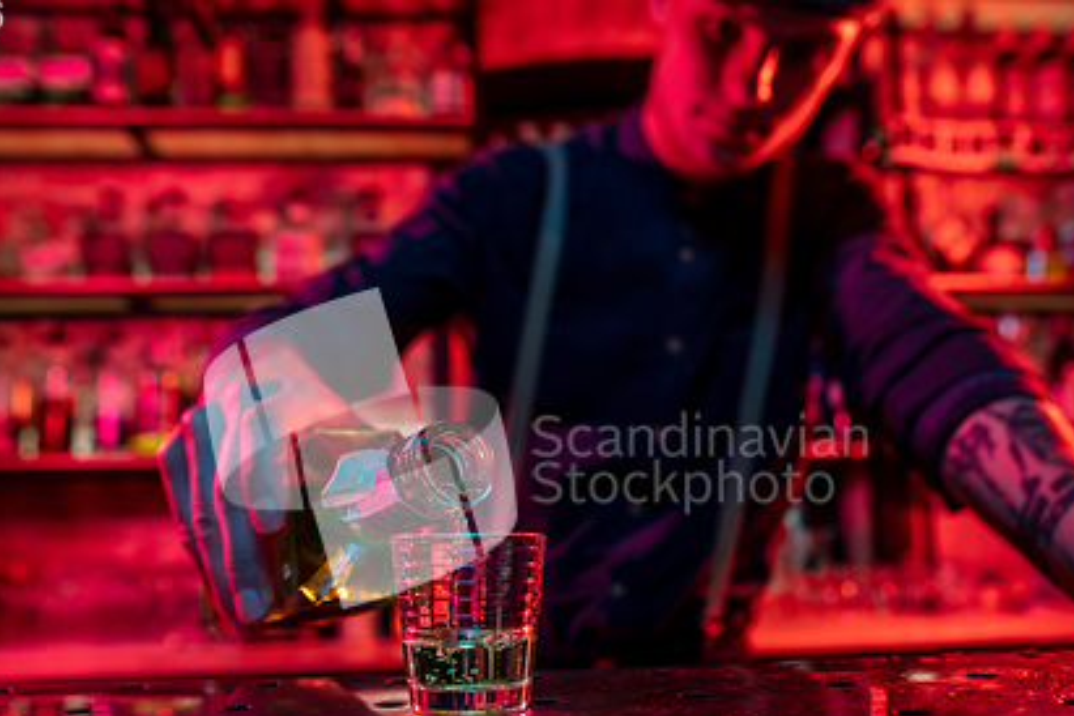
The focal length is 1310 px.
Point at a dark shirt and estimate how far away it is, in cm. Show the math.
Pixel: (672, 354)
Edge pixels: (241, 322), (1041, 393)
Span in the image = sqrt((1041 - 241)**2 + (393 - 322)**2) = 803 px
Actual span ~ 74.0 cm
Distance = focal length * actual span / span in the image = 1310 * 74.0 / 803 = 120.7 cm
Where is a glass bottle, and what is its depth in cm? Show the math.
Pixel: (369, 510)
Edge pixels: (267, 618), (469, 427)
Span in the image = sqrt((469 - 267)**2 + (618 - 427)**2) = 278 px
Actual span ~ 16.3 cm
Distance = focal length * actual span / span in the image = 1310 * 16.3 / 278 = 76.8 cm
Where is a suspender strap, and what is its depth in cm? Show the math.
Pixel: (756, 388)
Edge pixels: (709, 649), (787, 158)
Span in the image = sqrt((787 - 709)**2 + (649 - 158)**2) = 497 px
Actual span ~ 45.4 cm
Distance = focal length * actual span / span in the image = 1310 * 45.4 / 497 = 119.7 cm
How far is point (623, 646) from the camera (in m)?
1.162
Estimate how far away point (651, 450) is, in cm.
117.9
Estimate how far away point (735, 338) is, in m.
1.219
